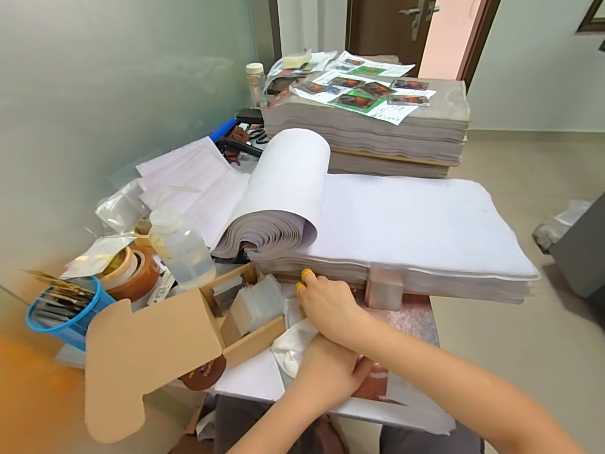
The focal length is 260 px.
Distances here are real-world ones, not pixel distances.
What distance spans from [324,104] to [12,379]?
2.436 feet

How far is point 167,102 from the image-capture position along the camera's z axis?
1.008 meters

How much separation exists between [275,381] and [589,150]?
72.51 inches

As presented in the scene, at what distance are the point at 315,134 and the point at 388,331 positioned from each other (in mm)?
389

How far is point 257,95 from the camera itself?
40.52 inches

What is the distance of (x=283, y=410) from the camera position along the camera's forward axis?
0.325m

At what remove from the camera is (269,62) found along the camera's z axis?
1.157 m

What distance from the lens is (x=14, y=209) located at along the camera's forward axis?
447mm

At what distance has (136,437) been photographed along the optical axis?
0.756 metres

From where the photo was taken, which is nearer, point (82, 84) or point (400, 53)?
point (82, 84)

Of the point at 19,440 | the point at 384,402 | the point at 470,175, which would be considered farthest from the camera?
the point at 470,175

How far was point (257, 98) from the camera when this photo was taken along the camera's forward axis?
1.038m

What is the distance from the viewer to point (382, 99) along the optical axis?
60.0cm

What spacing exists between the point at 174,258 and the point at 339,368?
1.082ft

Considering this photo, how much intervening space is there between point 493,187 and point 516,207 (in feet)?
1.056

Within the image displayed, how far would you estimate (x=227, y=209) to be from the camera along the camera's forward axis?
2.166 ft

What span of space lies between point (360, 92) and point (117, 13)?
180.5 centimetres

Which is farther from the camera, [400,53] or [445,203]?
[400,53]

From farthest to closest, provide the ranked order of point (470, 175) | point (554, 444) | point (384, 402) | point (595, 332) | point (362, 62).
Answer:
1. point (470, 175)
2. point (595, 332)
3. point (362, 62)
4. point (384, 402)
5. point (554, 444)

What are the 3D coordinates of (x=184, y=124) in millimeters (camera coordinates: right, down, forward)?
(-475, -414, 1051)

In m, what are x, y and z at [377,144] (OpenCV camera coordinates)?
(0.170, -0.188, 0.595)

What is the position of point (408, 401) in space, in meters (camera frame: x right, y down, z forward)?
(0.144, 0.235, 0.353)

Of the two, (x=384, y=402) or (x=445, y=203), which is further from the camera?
(x=445, y=203)
